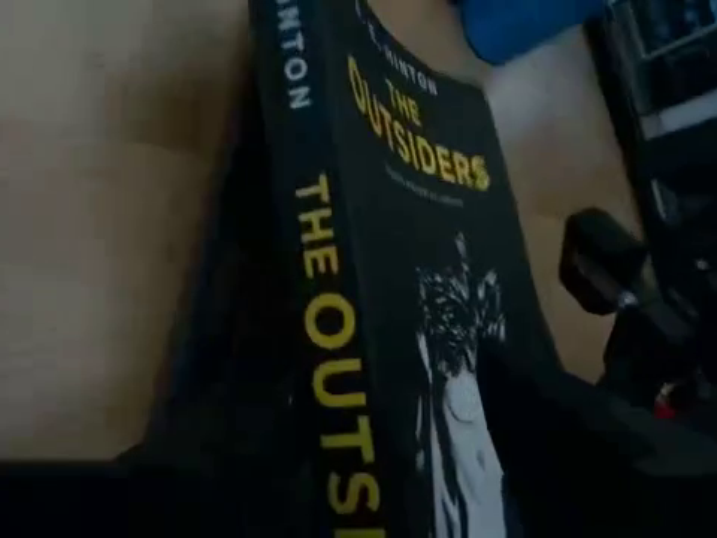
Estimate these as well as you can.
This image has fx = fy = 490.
Query: Depth estimate for point (716, 453), please.
Result: 6.1 cm.
Query: Depth estimate for point (637, 287), please.
Result: 23.0 cm.
Query: Depth estimate for point (175, 356), please.
Result: 10.7 cm.
